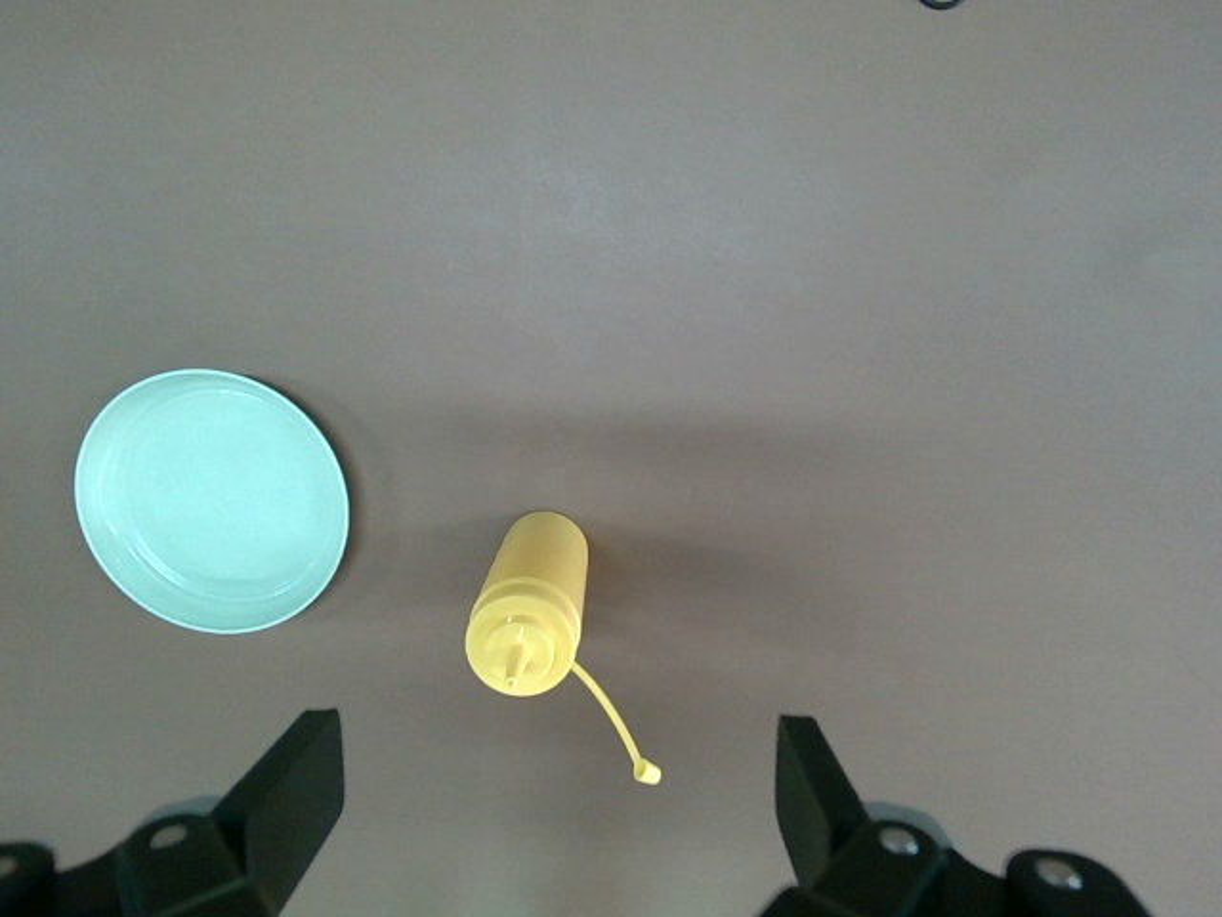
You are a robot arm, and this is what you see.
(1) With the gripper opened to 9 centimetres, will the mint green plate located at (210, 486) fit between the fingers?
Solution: No.
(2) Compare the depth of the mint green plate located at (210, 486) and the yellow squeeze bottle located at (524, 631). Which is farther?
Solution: The mint green plate is the more distant one.
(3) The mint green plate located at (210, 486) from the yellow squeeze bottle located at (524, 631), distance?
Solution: Approximately 304 millimetres.
